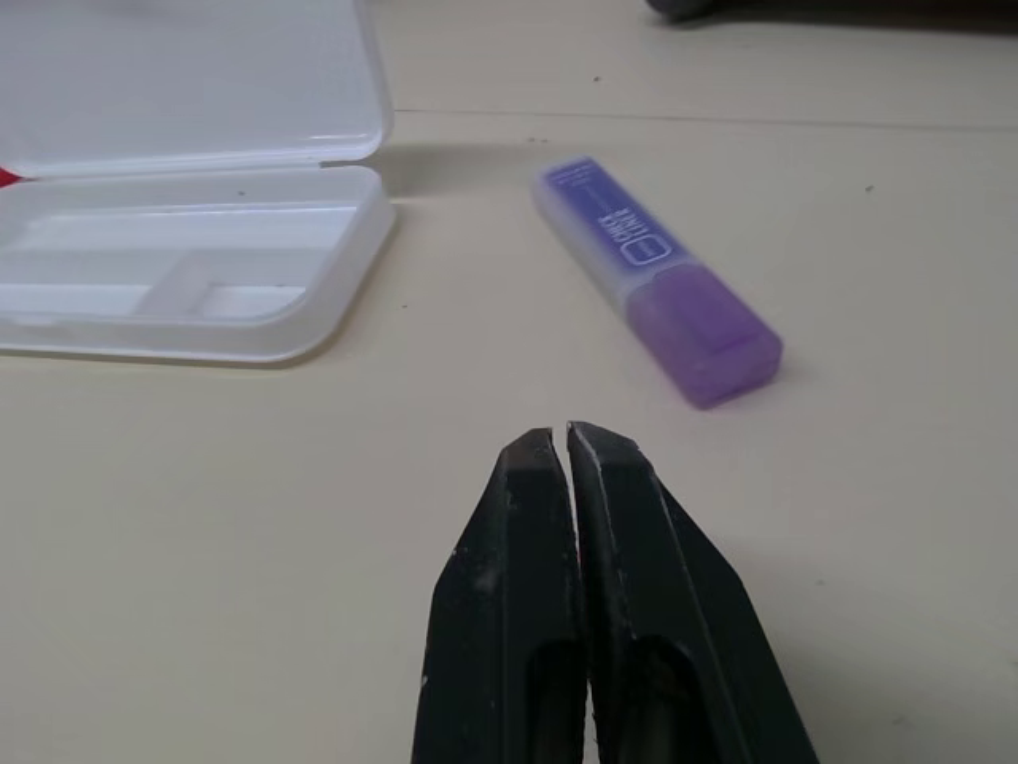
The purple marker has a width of 2.7 cm.
